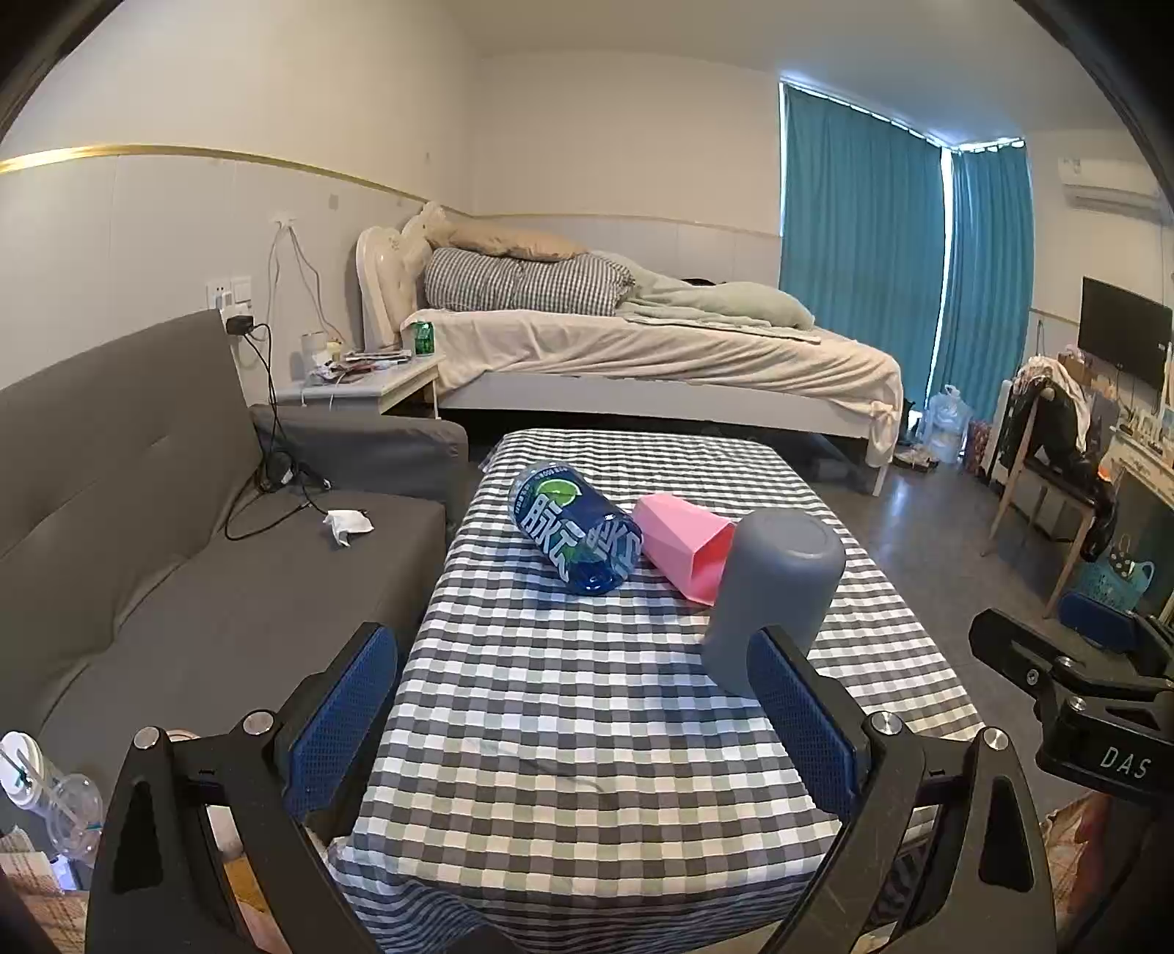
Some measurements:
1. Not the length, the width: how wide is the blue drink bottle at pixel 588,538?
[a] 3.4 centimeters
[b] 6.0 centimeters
b
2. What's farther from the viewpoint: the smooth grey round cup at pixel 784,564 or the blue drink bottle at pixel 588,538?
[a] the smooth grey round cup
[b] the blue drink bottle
b
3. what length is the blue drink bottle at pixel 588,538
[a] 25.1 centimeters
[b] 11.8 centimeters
b
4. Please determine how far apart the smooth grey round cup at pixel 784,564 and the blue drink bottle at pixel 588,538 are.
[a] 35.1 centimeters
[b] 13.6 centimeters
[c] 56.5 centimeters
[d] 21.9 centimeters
b
